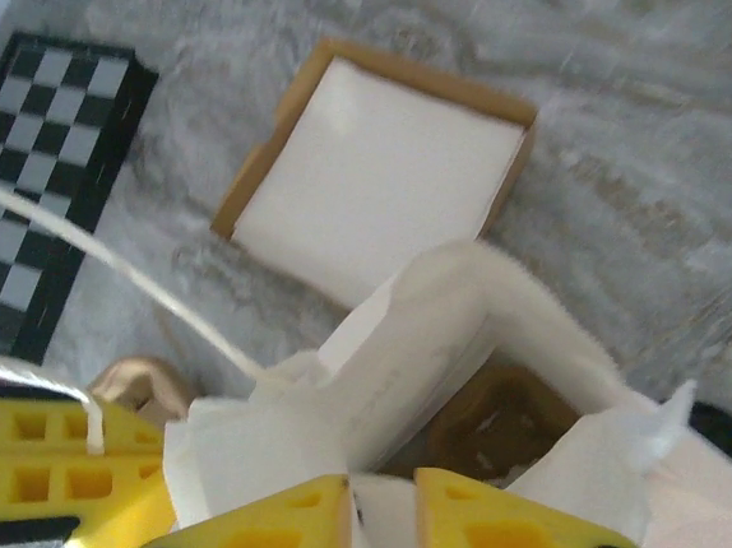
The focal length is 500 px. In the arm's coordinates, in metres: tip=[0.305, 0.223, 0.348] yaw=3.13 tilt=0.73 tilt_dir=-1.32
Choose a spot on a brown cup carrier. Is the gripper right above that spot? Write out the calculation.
Brown cup carrier: pixel (505, 419)
Spot straight below the gripper: (476, 451)
Gap right in the picture ≈ 0.025 m
Gap up in the picture ≈ 0.024 m
Picture right, in the arm's axes = (cos(yaw), sin(yaw)) = (cos(3.13), sin(3.13)) = (-1.000, 0.012)
Picture up, in the arm's axes = (-sin(yaw), cos(yaw)) = (-0.012, -1.000)
Move = gap right × picture right + gap up × picture up = 0.025 × (-1.000, 0.012) + 0.024 × (-0.012, -1.000) = (-0.025, -0.024) m
Goal = tip + move = (0.305, 0.223) + (-0.025, -0.024) = (0.280, 0.199) m
Length of the move = √((-0.025)² + (-0.024)²) = 0.035 m
Lined up (within 0.02 m)? 0.035 ≥ 0.02, so no
